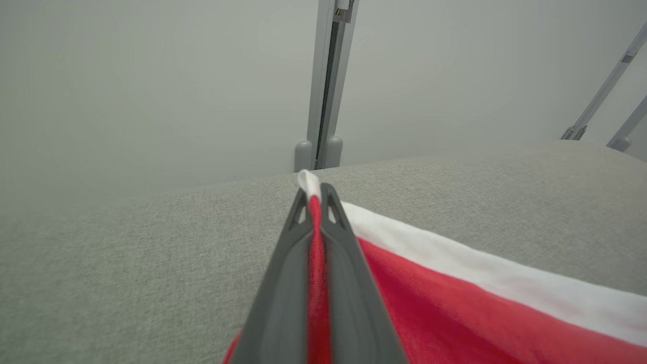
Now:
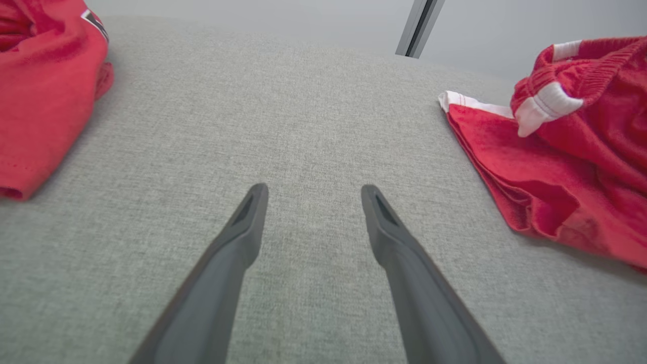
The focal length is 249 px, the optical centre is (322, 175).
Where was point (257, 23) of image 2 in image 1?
[102, 151]
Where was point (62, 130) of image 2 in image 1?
out of view
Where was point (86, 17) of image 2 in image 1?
out of view
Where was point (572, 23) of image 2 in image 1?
[486, 57]
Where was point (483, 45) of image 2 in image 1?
[405, 101]
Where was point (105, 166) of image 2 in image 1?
out of view
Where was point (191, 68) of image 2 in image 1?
out of view
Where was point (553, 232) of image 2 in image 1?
out of view
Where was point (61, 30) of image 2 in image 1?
out of view
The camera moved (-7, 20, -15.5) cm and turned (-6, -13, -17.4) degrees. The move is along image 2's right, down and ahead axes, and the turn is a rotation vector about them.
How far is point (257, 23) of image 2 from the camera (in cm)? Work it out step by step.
Same point in image 1: (102, 151)
Lens distortion: too large to triangulate
Depth ≈ 60.5 cm
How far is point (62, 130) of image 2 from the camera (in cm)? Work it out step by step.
Same point in image 1: out of view, so can't triangulate
Depth ≈ 13.9 cm
